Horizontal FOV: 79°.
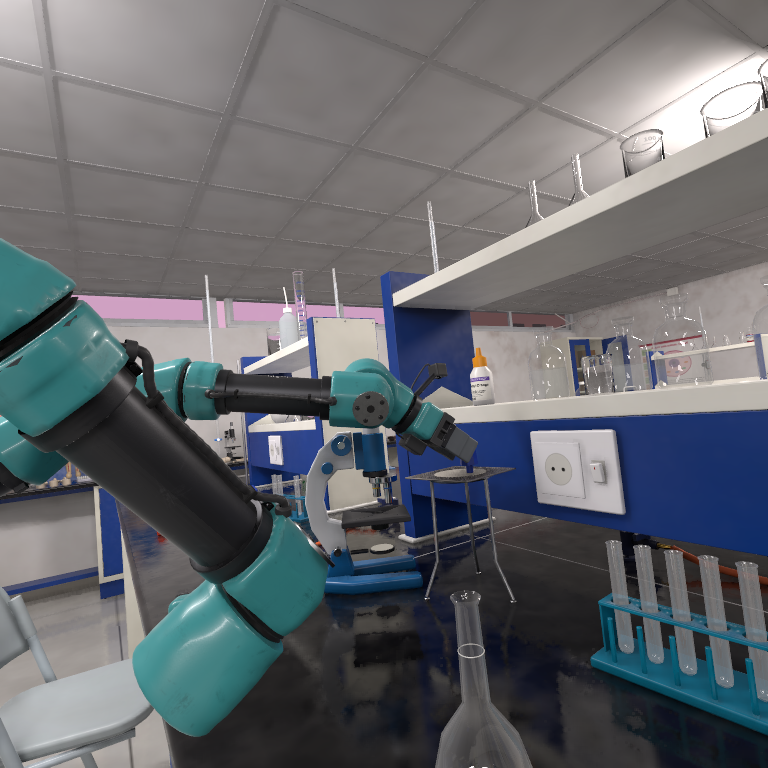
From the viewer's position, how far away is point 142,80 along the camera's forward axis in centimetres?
171.1

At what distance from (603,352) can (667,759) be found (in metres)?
7.354

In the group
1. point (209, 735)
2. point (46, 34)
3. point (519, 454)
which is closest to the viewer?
point (209, 735)

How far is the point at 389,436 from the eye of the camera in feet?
17.336

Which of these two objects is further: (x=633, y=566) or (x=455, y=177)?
(x=455, y=177)

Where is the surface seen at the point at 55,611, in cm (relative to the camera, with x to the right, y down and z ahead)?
(-239.2, 165.7, 336.6)

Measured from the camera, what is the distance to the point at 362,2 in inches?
58.05

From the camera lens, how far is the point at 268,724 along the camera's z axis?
48.8 centimetres

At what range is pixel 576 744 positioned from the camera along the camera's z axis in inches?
16.48

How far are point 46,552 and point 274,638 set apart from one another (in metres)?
4.440

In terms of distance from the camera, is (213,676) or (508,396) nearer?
(213,676)

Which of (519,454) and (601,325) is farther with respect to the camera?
(601,325)

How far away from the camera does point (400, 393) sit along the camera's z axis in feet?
2.349

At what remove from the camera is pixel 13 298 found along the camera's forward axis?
210mm

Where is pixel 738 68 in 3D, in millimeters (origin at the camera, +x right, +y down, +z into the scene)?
(1505, -1339, 1962)

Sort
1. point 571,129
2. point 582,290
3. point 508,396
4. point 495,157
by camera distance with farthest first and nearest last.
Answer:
point 508,396
point 582,290
point 495,157
point 571,129

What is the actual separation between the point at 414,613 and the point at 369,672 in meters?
0.165

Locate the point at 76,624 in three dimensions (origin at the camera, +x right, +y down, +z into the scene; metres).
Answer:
(-2.056, 1.608, 3.090)

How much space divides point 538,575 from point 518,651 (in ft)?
0.865

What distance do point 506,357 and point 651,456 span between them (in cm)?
623.5

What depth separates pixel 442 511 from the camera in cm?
114.2

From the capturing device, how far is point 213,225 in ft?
9.816

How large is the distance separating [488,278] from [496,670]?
2.271 feet
